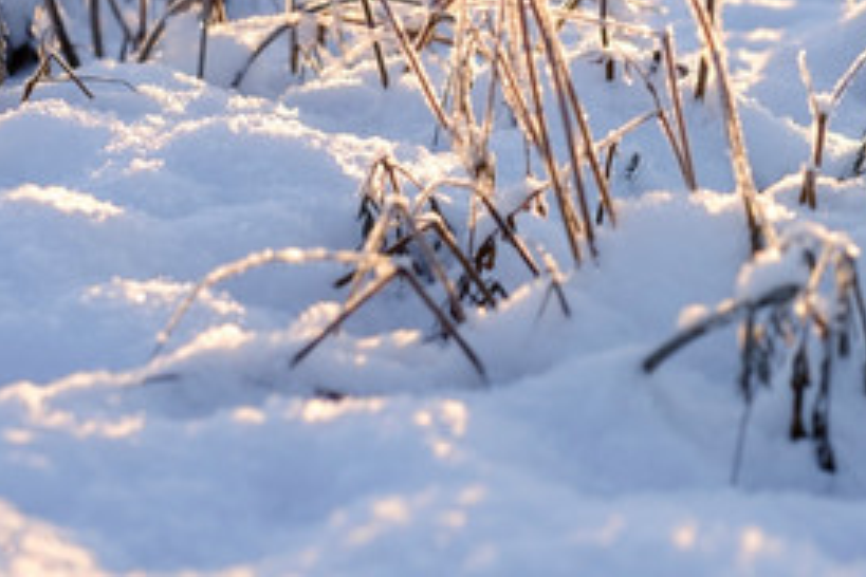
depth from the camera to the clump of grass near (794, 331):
1.60 m.
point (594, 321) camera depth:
1.74 m.
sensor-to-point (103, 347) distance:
1.76 m.
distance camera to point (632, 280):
1.77 m.
